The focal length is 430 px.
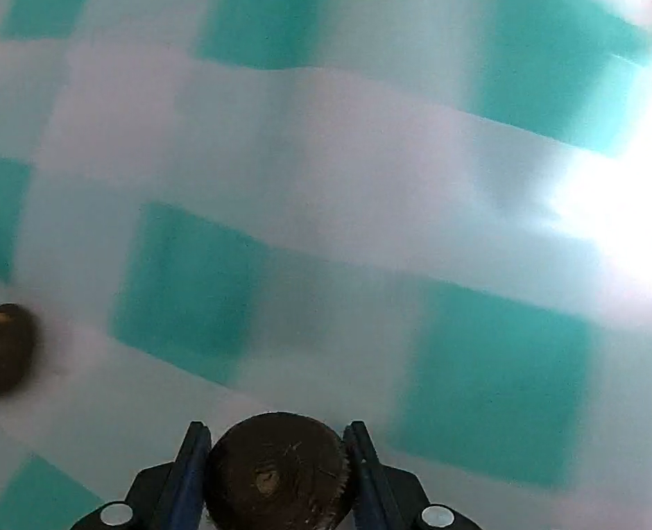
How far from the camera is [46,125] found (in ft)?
0.476

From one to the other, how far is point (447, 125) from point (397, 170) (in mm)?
21

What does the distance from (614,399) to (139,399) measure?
162 millimetres

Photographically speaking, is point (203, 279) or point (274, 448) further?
point (203, 279)

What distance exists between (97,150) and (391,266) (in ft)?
0.386

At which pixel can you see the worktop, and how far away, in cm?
(343,217), 13.5 cm

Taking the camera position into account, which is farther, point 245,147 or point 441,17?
point 245,147

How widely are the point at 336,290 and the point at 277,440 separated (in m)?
0.054

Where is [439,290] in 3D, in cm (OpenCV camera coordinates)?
(3.6, 0.7, 13.1)

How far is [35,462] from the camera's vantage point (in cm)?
11.8

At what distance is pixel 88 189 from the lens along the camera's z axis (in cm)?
14.8

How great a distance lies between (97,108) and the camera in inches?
5.59

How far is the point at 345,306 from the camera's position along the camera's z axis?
137 mm

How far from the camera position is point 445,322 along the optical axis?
0.129 metres

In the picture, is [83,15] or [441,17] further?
[83,15]

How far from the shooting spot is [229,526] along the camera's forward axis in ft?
0.291

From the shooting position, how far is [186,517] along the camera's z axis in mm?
77

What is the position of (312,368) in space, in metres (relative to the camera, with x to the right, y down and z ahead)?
(-0.004, 0.034, 0.137)
